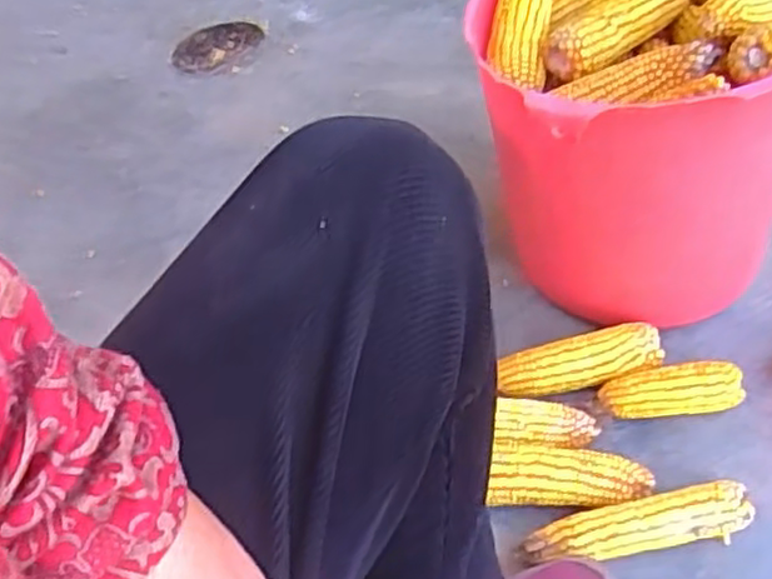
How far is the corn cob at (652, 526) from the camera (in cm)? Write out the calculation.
Edges: (522, 542), (755, 510)
True size ≈ 19.4 cm
Size in pixels = √((755 − 522)² + (542 − 510)²) = 235 px
Focal length ≈ 850 px
Distance from the camera = focal length × true size ÷ size in pixels = 850 × 19.4 ÷ 235 = 70.2 cm
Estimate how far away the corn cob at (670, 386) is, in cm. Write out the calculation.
Edges: (595, 397), (743, 383)
True size ≈ 14.0 cm
Size in pixels = √((743 − 595)² + (397 − 383)²) = 149 px
Distance from the camera = focal length × true size ÷ size in pixels = 850 × 14.0 ÷ 149 = 79.9 cm
